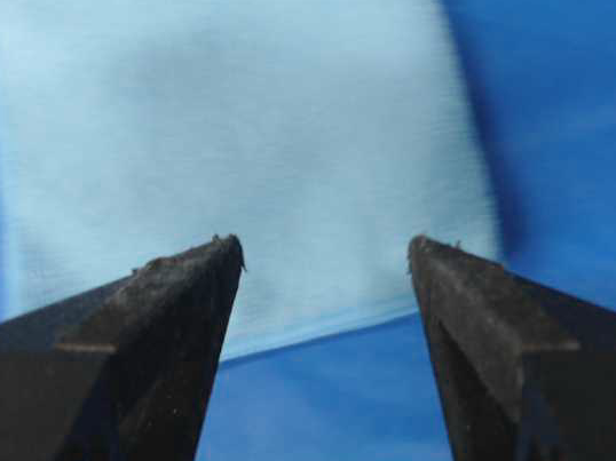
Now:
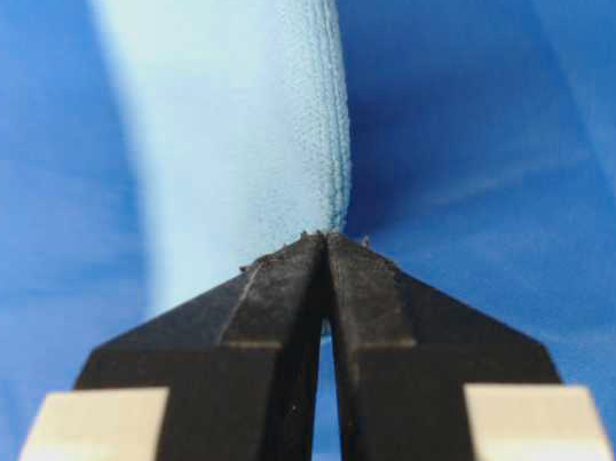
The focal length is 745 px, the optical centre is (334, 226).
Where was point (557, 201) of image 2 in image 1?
out of view
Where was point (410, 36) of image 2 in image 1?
out of view
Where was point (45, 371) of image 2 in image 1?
hidden
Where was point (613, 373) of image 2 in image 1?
out of view
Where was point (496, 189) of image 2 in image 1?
out of view
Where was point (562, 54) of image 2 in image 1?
out of view
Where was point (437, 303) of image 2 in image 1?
on the gripper
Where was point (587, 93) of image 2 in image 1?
out of view
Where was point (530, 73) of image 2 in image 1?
out of view
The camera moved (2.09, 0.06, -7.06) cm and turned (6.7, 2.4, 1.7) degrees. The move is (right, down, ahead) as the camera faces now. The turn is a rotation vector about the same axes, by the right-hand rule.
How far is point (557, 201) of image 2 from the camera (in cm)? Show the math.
Same point in image 1: out of view, so can't triangulate
Estimated depth ≈ 30.0 cm
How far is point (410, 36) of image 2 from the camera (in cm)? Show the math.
Same point in image 1: out of view, so can't triangulate
Estimated depth ≈ 32.5 cm
